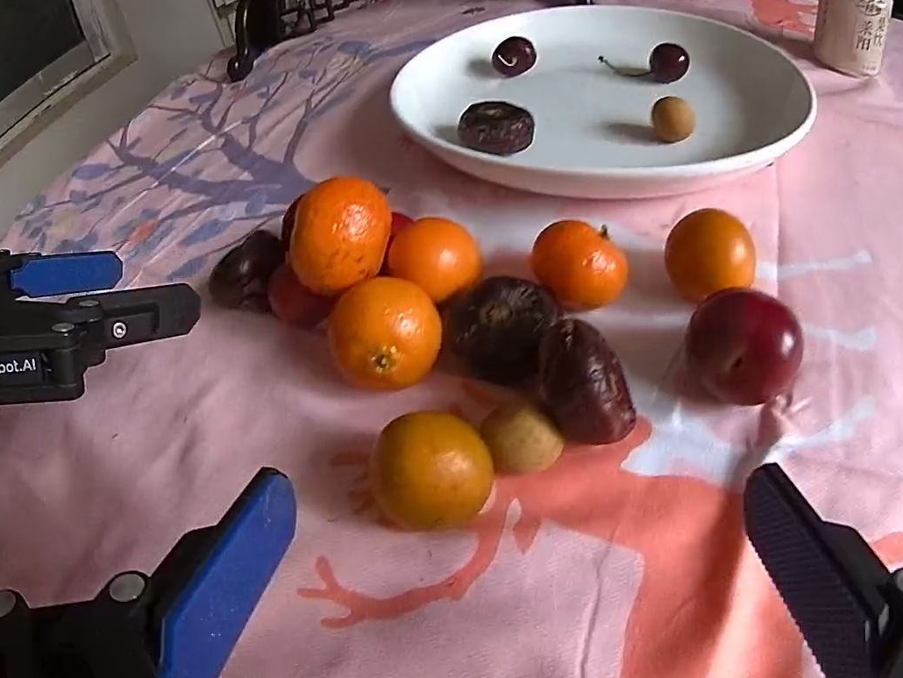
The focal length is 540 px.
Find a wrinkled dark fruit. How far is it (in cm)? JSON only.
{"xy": [586, 396], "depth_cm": 15.2}
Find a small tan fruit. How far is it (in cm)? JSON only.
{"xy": [522, 439], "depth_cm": 15.7}
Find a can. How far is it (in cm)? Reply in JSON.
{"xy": [854, 0], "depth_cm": 31.4}
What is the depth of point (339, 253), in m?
0.180
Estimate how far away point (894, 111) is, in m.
0.292
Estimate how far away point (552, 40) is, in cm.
37.8
